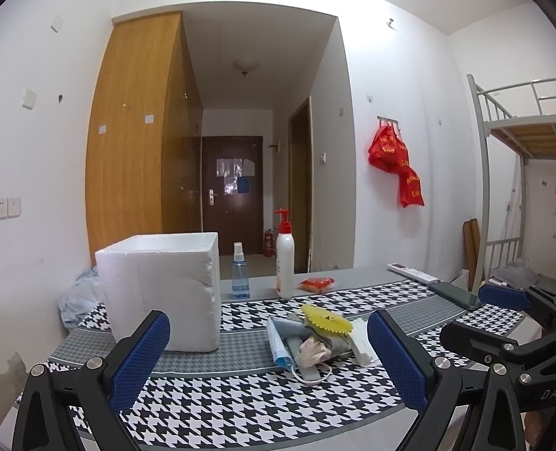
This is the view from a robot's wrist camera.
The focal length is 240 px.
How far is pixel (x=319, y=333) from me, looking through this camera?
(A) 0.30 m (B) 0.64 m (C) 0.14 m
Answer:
A
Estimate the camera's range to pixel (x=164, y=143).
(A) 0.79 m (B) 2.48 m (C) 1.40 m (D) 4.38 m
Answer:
C
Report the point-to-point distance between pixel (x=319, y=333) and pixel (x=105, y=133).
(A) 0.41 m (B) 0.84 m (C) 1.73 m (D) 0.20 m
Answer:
C
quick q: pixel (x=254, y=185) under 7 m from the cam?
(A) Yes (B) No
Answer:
A
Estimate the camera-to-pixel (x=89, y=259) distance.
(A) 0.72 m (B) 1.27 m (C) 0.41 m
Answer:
B
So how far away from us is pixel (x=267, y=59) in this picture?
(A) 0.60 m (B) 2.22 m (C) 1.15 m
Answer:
B
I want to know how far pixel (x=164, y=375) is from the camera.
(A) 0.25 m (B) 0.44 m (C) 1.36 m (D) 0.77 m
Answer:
A
